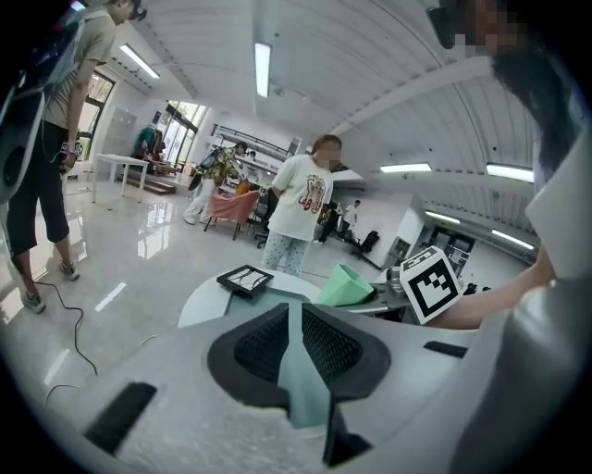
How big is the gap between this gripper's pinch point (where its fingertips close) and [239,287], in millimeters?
282

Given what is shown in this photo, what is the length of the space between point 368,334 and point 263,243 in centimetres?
250.8

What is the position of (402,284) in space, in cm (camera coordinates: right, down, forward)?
(12.4, 5.6, 13.5)

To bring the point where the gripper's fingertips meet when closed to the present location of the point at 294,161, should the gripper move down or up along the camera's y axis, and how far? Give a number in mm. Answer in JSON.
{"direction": "up", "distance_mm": 543}

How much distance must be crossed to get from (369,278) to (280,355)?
3.729 m

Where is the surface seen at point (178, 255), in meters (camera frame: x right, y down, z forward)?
(-1.249, 0.198, 1.230)

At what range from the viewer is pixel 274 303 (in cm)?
36.8

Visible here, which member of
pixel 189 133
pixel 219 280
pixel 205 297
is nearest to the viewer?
pixel 205 297

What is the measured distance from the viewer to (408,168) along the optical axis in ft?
6.925

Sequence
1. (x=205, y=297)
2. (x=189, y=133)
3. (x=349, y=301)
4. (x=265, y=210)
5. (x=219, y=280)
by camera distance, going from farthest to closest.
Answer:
(x=189, y=133)
(x=265, y=210)
(x=219, y=280)
(x=205, y=297)
(x=349, y=301)

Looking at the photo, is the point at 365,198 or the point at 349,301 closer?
the point at 349,301

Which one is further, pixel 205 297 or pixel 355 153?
pixel 355 153

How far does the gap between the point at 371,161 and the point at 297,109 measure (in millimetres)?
2263

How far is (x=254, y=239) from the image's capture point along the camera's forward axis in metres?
2.545

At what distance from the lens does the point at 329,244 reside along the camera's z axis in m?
4.730

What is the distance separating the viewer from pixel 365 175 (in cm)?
419.5

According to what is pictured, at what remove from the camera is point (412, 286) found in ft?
0.419

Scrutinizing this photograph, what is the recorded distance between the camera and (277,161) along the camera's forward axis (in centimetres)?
359.0

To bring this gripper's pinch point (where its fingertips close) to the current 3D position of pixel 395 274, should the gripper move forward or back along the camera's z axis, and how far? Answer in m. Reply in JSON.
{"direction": "forward", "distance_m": 0.076}

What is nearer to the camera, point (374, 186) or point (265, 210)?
point (265, 210)

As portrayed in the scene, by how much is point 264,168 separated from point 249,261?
7.920ft

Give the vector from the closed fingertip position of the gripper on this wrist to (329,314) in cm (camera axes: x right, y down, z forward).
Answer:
(1.4, -0.2, -2.5)

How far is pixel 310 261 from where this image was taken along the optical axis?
2.776 metres

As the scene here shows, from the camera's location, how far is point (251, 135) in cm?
372.5

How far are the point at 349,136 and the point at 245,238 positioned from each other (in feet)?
10.166

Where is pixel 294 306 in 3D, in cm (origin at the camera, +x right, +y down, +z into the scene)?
(-0.5, 20.8, 38.7)

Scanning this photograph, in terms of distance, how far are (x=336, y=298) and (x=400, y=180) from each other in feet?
15.213
